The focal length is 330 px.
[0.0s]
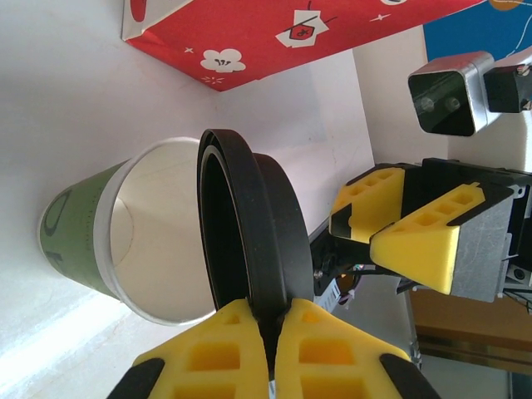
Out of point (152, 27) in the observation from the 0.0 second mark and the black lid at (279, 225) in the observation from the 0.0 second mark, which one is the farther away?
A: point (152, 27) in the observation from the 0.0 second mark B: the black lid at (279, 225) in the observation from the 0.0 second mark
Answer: A: point (152, 27) in the observation from the 0.0 second mark
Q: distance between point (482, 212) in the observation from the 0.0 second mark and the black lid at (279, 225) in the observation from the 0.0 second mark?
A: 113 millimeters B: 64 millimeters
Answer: A: 113 millimeters
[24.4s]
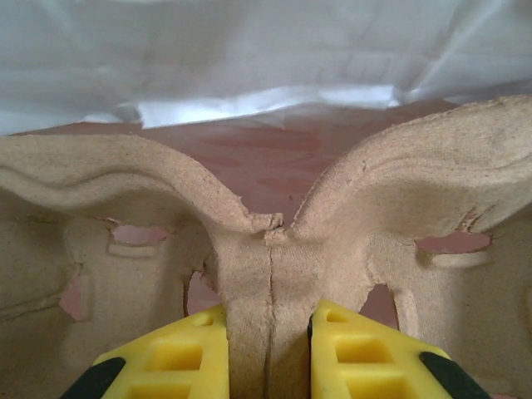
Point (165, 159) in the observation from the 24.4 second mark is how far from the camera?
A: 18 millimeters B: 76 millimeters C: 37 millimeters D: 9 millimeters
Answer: B: 76 millimeters
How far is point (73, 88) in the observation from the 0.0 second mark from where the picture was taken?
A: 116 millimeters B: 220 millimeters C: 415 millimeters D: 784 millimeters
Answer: B: 220 millimeters
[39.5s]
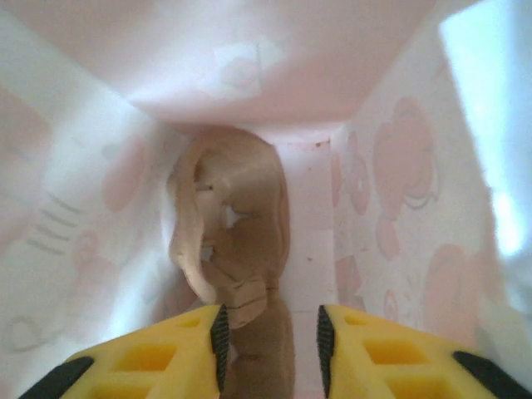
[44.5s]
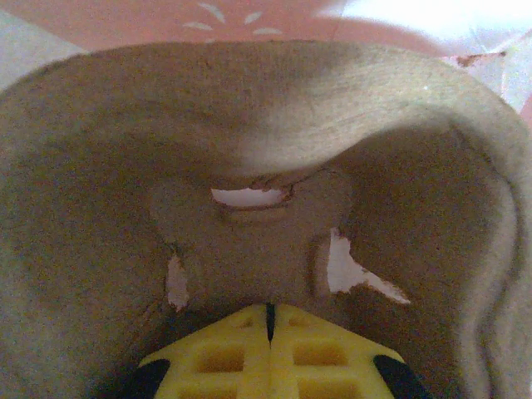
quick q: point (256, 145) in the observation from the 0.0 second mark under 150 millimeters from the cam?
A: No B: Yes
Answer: A: No
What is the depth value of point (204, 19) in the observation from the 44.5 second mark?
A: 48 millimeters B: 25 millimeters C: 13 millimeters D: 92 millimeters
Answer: D: 92 millimeters
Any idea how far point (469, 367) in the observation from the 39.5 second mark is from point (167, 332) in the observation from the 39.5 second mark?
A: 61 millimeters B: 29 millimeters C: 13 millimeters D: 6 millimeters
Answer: A: 61 millimeters
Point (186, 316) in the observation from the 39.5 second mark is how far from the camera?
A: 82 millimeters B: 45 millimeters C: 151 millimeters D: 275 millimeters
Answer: A: 82 millimeters
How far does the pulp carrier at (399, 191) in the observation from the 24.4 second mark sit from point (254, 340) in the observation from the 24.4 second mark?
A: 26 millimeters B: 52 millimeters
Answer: B: 52 millimeters
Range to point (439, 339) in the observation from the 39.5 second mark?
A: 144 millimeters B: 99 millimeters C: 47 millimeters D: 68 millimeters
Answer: D: 68 millimeters
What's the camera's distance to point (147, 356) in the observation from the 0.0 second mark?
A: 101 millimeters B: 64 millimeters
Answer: B: 64 millimeters
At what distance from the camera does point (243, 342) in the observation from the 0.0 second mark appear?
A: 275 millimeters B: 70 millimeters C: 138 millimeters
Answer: B: 70 millimeters
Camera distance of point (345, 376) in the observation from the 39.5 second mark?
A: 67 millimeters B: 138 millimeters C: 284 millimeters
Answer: A: 67 millimeters
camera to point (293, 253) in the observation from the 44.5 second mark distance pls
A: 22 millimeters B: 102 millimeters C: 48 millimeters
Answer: B: 102 millimeters
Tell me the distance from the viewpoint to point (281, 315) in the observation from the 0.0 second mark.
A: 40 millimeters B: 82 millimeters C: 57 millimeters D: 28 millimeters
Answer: B: 82 millimeters
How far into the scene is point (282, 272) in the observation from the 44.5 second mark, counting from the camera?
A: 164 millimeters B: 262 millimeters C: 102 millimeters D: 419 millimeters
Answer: C: 102 millimeters
